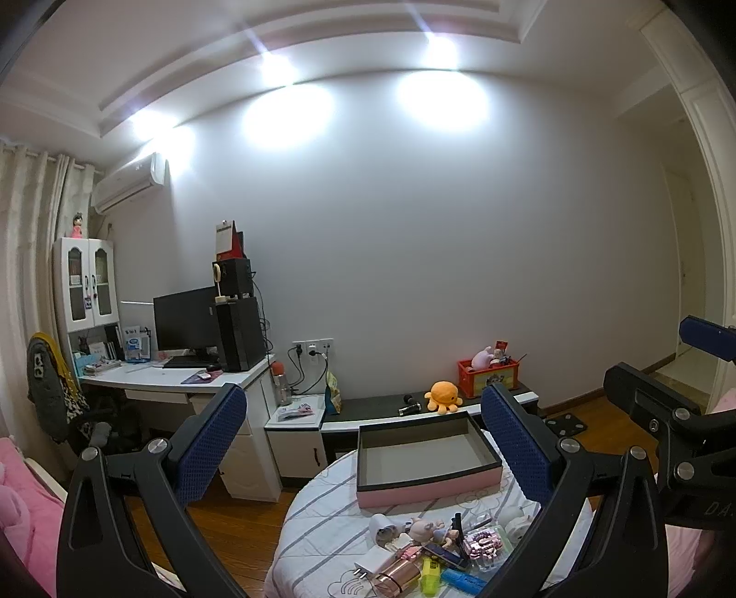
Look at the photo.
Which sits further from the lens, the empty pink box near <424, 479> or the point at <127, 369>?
the point at <127, 369>
